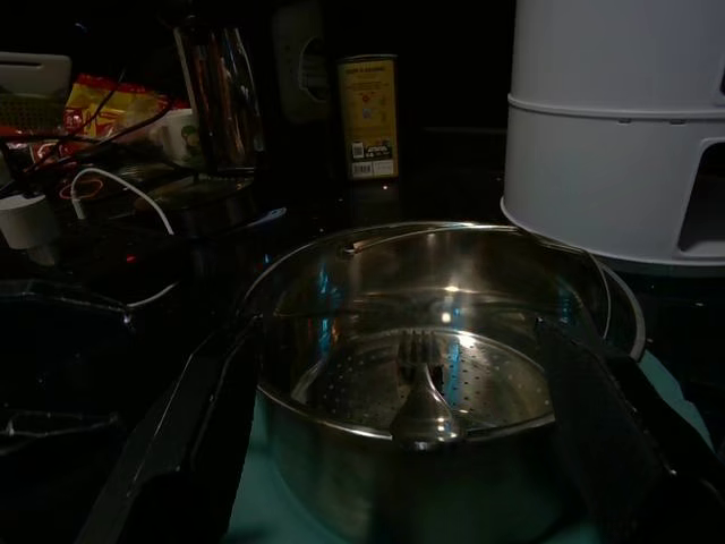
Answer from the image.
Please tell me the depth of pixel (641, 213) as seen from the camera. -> 31.6 cm
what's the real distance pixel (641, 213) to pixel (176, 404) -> 33.4 cm
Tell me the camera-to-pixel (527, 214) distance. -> 38.2 cm
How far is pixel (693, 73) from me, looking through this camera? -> 27.4 cm
